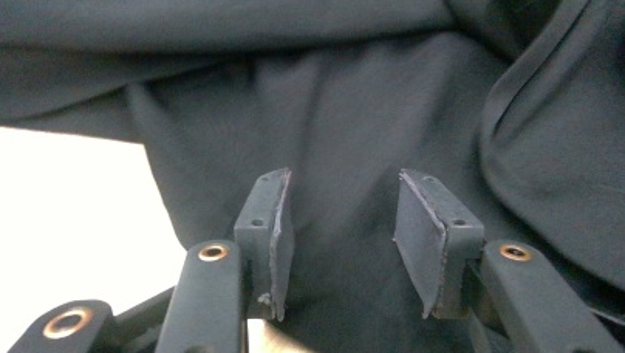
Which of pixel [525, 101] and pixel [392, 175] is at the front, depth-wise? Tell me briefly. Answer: Pixel [392, 175], I think.
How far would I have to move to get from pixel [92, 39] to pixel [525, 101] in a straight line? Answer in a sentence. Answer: The distance is about 19.6 cm.
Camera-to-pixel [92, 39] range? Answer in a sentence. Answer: That's 13.9 cm.
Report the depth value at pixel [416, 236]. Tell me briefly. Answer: Depth: 8.8 cm.
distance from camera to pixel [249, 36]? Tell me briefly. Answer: Close to 15.5 cm.
